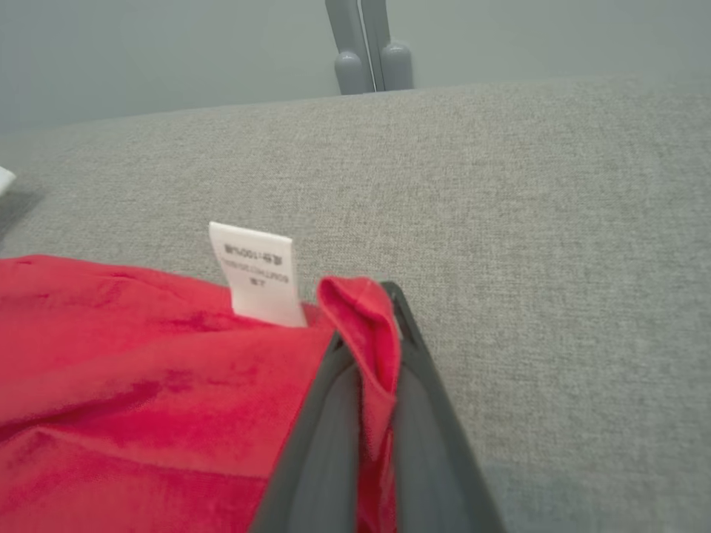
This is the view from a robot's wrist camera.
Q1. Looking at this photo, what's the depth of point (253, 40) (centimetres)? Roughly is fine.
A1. About 50 cm

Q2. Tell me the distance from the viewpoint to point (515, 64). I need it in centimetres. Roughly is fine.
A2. About 48 cm

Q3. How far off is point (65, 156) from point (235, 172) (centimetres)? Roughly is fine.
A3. About 15 cm

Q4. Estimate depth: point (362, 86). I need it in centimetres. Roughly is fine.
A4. About 53 cm

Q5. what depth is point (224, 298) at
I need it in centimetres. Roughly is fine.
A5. About 13 cm

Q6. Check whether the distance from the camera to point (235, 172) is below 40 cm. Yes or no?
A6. Yes

